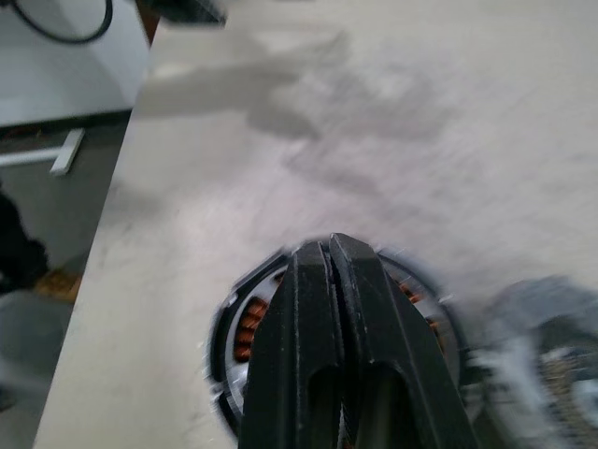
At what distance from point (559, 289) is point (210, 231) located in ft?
0.528

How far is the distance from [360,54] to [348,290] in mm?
313

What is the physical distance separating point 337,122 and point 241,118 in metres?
0.071

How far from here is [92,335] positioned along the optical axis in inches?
6.40

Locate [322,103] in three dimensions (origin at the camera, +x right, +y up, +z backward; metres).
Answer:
(0.021, 0.093, -0.283)

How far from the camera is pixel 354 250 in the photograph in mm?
84

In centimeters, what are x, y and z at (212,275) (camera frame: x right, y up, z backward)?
(-4.1, -2.5, -18.2)

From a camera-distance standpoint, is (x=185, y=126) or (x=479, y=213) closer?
(x=479, y=213)

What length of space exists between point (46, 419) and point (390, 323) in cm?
14.7

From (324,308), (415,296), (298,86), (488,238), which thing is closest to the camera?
(324,308)

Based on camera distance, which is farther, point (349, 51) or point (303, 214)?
point (349, 51)

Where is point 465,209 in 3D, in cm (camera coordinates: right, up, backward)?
(9.3, 0.9, -20.3)

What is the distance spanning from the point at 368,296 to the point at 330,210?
0.472 feet

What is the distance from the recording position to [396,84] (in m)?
0.294

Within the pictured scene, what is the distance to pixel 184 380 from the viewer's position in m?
0.147

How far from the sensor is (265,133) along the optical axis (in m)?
0.262

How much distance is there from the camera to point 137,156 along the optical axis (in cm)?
25.1

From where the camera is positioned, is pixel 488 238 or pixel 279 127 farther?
pixel 279 127

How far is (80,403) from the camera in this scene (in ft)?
0.469

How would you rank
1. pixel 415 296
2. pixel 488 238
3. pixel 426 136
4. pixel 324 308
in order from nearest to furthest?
pixel 324 308 → pixel 415 296 → pixel 488 238 → pixel 426 136

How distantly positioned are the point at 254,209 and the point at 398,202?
0.268 feet

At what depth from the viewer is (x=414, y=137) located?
0.816 feet

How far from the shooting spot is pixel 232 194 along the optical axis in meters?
0.222
